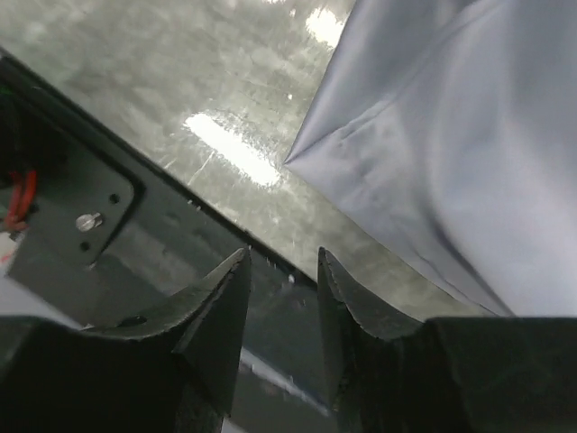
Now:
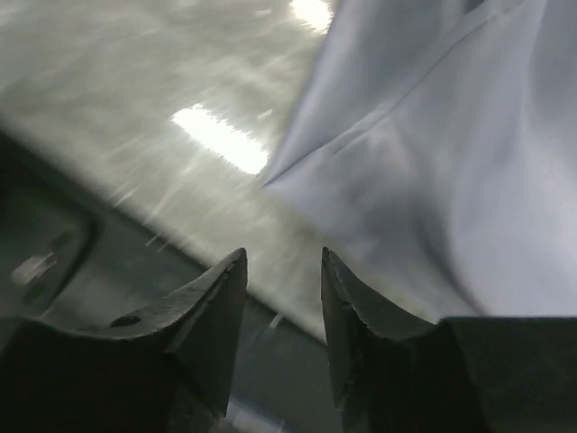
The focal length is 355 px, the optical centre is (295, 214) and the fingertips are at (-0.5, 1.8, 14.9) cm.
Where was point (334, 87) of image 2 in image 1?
[348, 77]
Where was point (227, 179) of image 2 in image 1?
[256, 153]
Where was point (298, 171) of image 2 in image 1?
[315, 150]
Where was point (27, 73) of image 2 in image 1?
[89, 60]
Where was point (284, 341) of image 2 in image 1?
[299, 295]
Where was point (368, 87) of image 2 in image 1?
[376, 79]
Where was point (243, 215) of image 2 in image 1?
[268, 184]
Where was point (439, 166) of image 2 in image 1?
[433, 150]
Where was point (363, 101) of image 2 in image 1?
[372, 91]
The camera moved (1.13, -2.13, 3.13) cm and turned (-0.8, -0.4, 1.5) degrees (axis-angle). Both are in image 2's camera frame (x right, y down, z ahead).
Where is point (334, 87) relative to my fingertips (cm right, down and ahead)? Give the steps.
In image 1: (348, 77)
Lens distortion: small, but the point shifts too little to triangulate reliably
Depth: about 16.4 cm
Right of the camera = (x - centre x) * depth / focal length = (334 - 295) * 16.4 / 355 = 1.8 cm
Down from the camera = (y - centre y) * depth / focal length = (87 - 214) * 16.4 / 355 = -5.9 cm
Offset = (right, down, depth) - fingertips = (1.8, -5.9, 16.4) - (-0.5, 1.8, 14.9) = (2.3, -7.7, 1.5) cm
Between the fingers? no
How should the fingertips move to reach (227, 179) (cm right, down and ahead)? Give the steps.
In image 1: (256, 153)
Lens distortion: small
With the camera's turn undone = (256, 153) rotated by (0.8, 0.4, -1.5) degrees = (257, 149)
Disparity in x = 257 - 227 = 30 px
Pixels from centre = 257 - 295 = -38 px
Depth = (focal length * move right - pixels from centre * move ahead) / disparity = (355 * 1.13 - (-38) * 3.13) / 30 = (401.15 - (-118.94)) / 30 = 520.09 / 30 = 17.3 cm
Right of the camera = (x - centre x) * depth / focal length = (227 - 295) * 17.3 / 355 = -3.3 cm
Down from the camera = (y - centre y) * depth / focal length = (179 - 214) * 17.3 / 355 = -1.7 cm
Offset = (right, down, depth) - fingertips = (-3.3, -1.7, 17.3) - (-0.5, 1.8, 14.9) = (-2.8, -3.5, 2.4) cm
Between the fingers? no
